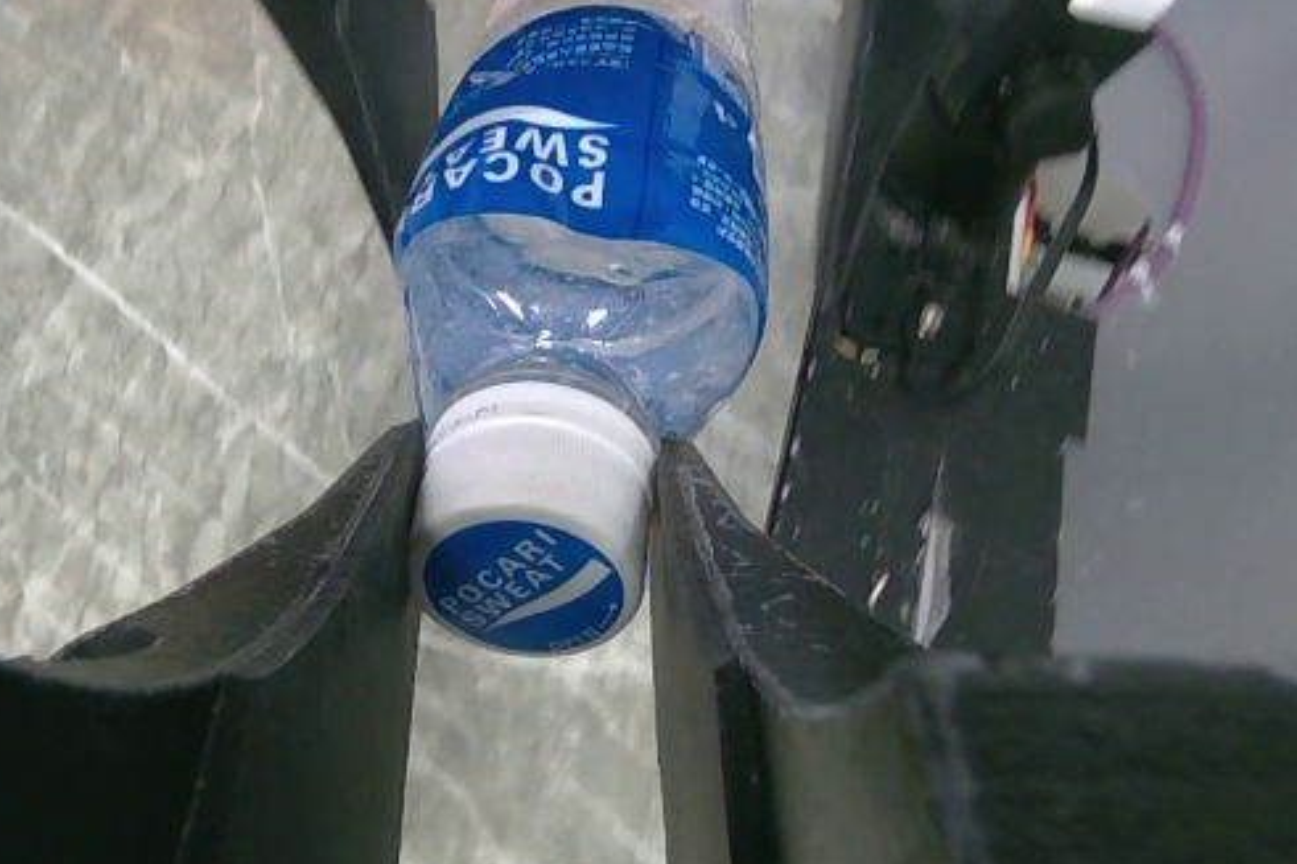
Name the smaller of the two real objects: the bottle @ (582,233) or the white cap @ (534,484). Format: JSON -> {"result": "white cap"}
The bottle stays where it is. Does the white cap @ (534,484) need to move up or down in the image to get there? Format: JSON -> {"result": "up"}
